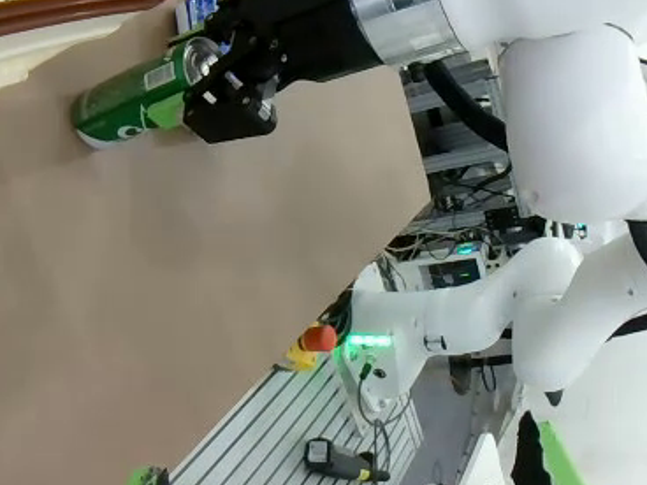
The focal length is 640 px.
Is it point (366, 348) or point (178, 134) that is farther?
point (366, 348)

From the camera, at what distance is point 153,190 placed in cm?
56.7

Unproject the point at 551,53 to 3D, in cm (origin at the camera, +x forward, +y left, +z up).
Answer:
(35.5, -13.5, 11.4)

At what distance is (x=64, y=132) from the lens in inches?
19.14

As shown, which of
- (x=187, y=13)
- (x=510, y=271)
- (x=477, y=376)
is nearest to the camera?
(x=187, y=13)

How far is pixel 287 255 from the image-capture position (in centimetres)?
73.8

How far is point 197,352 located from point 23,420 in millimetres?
199

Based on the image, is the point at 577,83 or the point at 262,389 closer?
the point at 577,83

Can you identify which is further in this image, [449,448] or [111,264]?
[449,448]

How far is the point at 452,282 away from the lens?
9.980ft

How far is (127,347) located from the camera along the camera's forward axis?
51.5cm

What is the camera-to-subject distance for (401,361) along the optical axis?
1.050 metres

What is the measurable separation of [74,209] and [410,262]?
261.1cm

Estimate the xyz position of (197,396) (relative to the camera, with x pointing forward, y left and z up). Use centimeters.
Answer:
(57.8, 11.8, -14.3)

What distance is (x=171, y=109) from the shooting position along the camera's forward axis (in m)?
0.444

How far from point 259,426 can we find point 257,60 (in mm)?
605

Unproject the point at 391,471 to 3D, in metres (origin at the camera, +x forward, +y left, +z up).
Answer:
(1.156, -0.130, -0.434)

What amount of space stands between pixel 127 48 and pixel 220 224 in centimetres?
19.9

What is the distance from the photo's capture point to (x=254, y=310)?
66.8 cm

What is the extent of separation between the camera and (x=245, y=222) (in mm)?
677

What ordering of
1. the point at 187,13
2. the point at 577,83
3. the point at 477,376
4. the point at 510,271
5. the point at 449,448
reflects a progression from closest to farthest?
the point at 577,83
the point at 187,13
the point at 510,271
the point at 449,448
the point at 477,376

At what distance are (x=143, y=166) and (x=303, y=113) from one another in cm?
30.3

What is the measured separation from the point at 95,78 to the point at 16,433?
302mm
